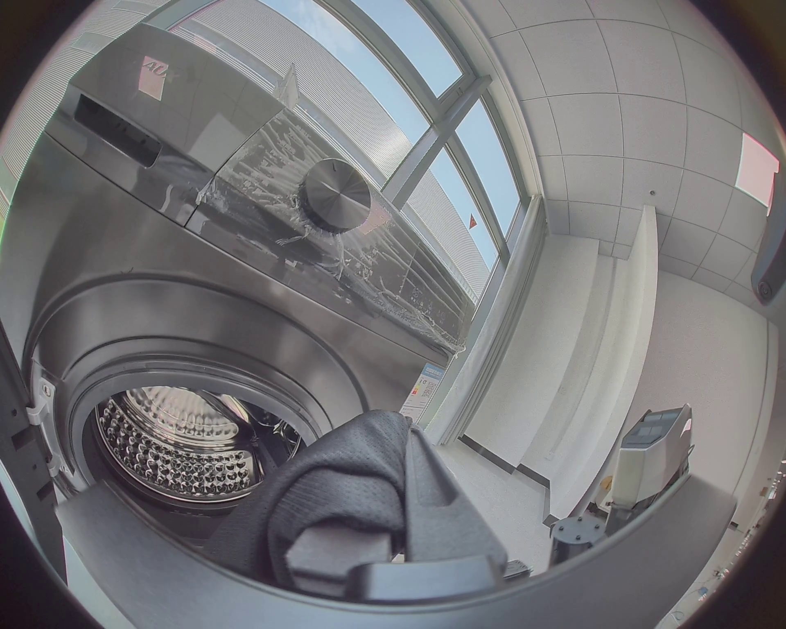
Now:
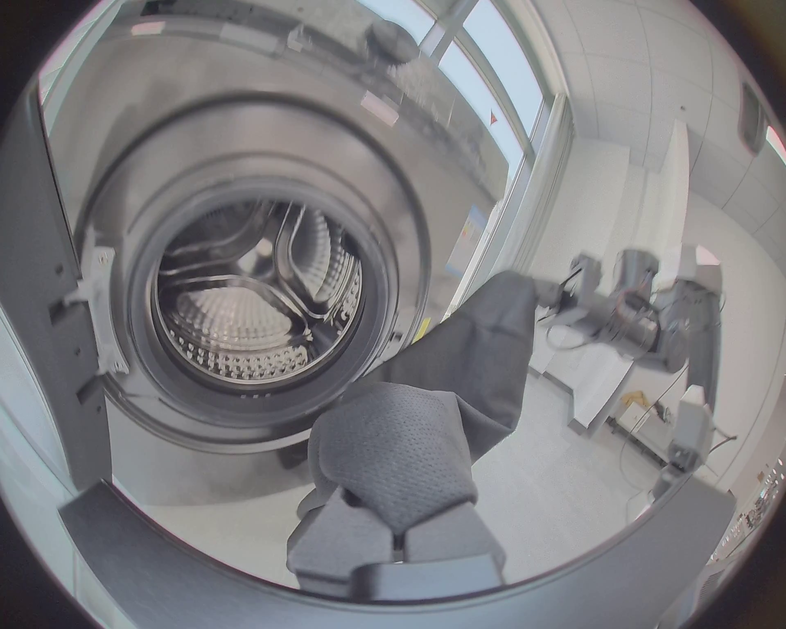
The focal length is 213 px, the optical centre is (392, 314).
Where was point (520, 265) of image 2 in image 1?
[492, 362]
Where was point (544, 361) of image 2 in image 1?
[519, 452]
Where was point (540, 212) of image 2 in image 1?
[512, 310]
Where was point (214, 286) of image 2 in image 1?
[163, 383]
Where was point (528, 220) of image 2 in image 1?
[500, 320]
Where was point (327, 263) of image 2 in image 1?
hidden
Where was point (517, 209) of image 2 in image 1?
[490, 308]
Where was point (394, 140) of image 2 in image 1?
[327, 322]
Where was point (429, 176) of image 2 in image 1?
[371, 350]
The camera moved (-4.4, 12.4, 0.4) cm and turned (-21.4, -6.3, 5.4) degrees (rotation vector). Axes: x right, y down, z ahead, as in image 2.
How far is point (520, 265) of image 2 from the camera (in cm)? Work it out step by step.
In image 1: (492, 362)
Lens distortion: too large to triangulate
Depth by eye ≈ 184.7 cm
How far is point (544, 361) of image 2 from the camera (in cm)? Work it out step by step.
In image 1: (519, 452)
Lens distortion: too large to triangulate
Depth by eye ≈ 192.7 cm
